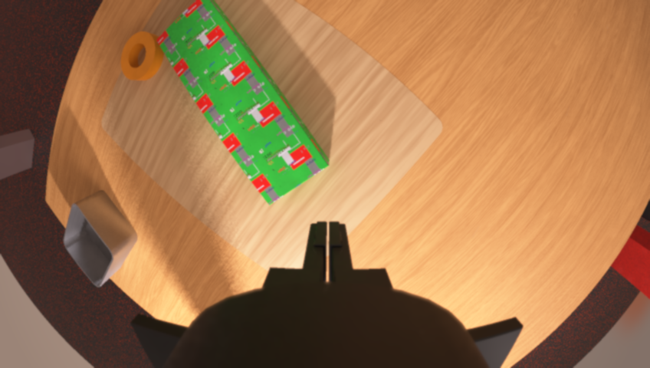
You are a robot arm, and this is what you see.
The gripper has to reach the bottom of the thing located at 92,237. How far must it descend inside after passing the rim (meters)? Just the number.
0.060
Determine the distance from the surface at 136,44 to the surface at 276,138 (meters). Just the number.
0.229
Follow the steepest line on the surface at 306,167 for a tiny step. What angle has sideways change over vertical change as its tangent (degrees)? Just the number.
90
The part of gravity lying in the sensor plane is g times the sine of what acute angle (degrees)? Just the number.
17
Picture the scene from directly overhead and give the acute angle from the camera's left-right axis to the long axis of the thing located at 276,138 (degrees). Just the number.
56
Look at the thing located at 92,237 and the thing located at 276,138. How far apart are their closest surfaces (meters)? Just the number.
0.235
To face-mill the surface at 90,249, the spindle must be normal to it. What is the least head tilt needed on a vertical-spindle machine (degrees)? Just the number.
90
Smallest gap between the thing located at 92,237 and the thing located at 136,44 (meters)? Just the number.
0.191
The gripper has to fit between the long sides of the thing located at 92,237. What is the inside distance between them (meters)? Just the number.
0.102
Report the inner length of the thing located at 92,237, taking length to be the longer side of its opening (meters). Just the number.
0.129
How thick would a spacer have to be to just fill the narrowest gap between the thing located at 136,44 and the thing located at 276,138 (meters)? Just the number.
0.010
